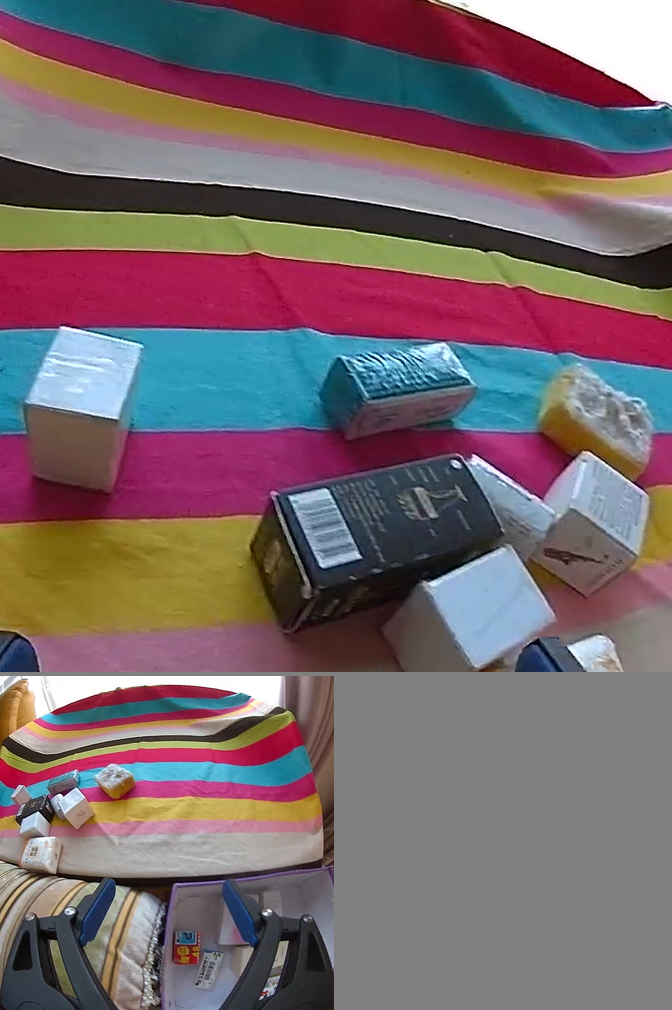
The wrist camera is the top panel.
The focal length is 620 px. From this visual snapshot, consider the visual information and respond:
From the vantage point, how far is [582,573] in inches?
9.78

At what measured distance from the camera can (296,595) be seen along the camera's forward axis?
187 millimetres

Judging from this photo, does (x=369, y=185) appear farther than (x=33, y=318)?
Yes

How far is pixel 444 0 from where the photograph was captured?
0.59 meters

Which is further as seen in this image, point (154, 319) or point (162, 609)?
point (154, 319)

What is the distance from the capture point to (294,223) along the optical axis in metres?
0.41

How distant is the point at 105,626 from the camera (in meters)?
0.18

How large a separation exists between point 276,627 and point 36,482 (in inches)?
4.20

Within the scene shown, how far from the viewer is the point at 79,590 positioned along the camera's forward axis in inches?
7.35

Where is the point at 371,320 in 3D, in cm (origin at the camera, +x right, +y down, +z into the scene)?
(2.0, -0.9, 35.0)

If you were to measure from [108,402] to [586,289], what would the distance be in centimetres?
40.8

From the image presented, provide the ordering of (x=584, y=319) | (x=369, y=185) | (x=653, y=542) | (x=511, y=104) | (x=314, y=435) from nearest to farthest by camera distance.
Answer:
(x=314, y=435)
(x=653, y=542)
(x=584, y=319)
(x=369, y=185)
(x=511, y=104)

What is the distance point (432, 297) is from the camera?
1.282 ft

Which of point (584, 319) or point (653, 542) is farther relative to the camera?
point (584, 319)

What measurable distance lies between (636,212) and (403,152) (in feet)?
0.81

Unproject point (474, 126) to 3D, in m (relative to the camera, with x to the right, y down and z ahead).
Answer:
(0.146, -0.223, 0.616)

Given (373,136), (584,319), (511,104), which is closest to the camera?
(584,319)

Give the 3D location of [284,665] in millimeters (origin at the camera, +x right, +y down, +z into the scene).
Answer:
(-16, 112, 191)

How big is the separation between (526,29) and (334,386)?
0.58 metres

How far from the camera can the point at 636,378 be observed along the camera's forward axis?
0.41m

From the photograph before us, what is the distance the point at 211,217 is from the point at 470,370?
0.597 ft

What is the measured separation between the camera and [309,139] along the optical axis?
1.696 ft

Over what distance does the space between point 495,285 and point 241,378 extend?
22.1cm
